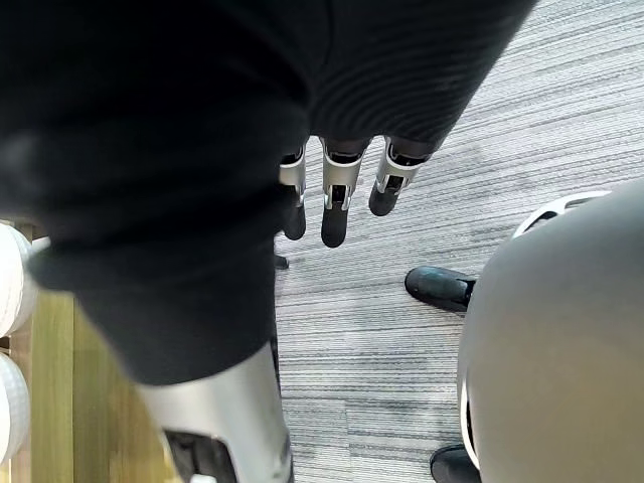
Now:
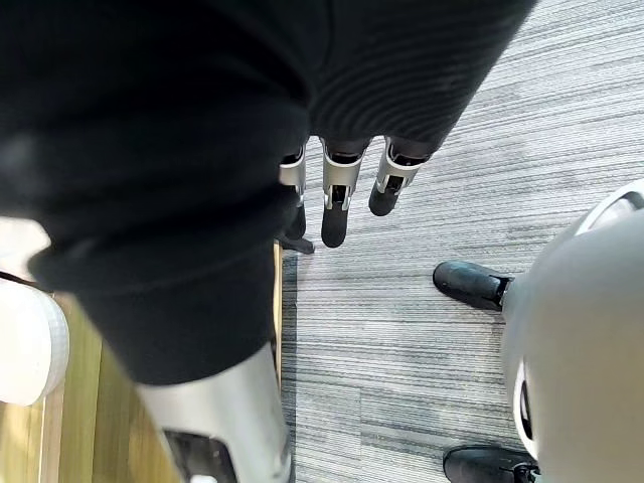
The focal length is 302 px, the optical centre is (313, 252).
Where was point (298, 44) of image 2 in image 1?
on the gripper
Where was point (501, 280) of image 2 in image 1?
[468, 283]
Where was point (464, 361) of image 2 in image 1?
[441, 364]
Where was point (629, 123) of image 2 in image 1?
[574, 124]
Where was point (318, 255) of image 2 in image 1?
[293, 270]
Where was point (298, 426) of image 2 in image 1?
hidden
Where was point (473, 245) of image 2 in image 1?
[440, 249]
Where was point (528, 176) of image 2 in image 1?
[485, 181]
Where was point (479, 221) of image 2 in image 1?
[443, 227]
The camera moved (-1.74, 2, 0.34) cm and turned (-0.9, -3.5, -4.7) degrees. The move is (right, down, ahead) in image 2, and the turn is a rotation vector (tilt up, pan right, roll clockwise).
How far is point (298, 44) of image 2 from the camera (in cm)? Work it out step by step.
Match in image 1: it moves with the camera, so can't triangulate
Estimated depth ≈ 4.4 cm
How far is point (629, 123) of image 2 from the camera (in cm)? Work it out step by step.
Match in image 1: (574, 124)
Lens distortion: too large to triangulate
Estimated depth ≈ 46.9 cm
